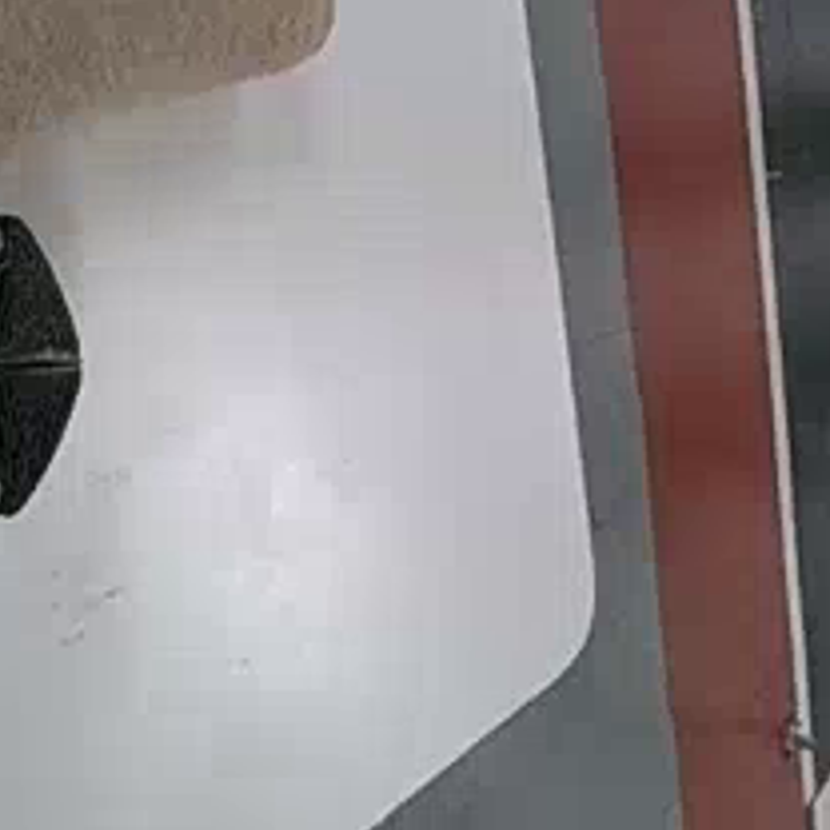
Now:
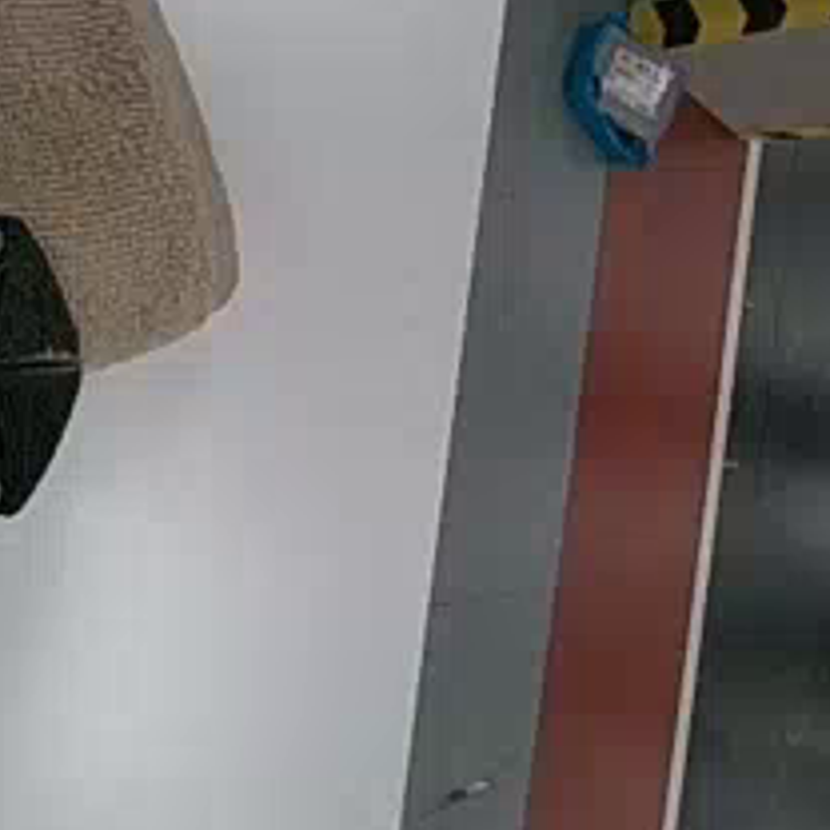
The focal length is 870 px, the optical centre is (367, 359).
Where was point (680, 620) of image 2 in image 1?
[756, 335]
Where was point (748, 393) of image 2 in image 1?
[774, 99]
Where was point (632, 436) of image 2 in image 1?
[671, 168]
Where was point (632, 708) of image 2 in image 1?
[729, 425]
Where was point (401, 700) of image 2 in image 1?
[542, 237]
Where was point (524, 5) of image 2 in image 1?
out of view
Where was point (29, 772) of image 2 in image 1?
[289, 263]
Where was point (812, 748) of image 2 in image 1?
out of view
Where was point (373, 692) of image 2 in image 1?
[519, 229]
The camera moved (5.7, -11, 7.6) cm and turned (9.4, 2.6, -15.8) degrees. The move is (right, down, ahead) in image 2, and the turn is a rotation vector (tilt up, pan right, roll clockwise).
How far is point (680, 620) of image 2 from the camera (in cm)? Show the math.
In image 1: (756, 335)
Lens distortion: small
Without the rotation = (756, 335) rotated by (-9.4, -2.6, 15.8) degrees = (689, 578)
Parallax in y = 578 − 620 = -42 px
Pixels from centre = 578 − 359 = 219 px
Depth = (focal length × move down − pixels from centre × move ahead) / parallax = (870 × (-11) − 219 × 7.6) / (-42) = (-9570 − 1664.4) / (-42) = -11234.4 / (-42) = 267.5 cm
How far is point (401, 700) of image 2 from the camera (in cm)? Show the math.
In image 1: (542, 237)
Lens distortion: small
Without the rotation = (542, 237) rotated by (-9.4, -2.6, 15.8) degrees = (508, 425)
Parallax in y = 425 − 700 = -275 px
Pixels from centre = 425 − 359 = 66 px
Depth = (focal length × move down − pixels from centre × move ahead) / parallax = (870 × (-11) − 66 × 7.6) / (-275) = (-9570 − 501.6) / (-275) = -10071.6 / (-275) = 36.6 cm
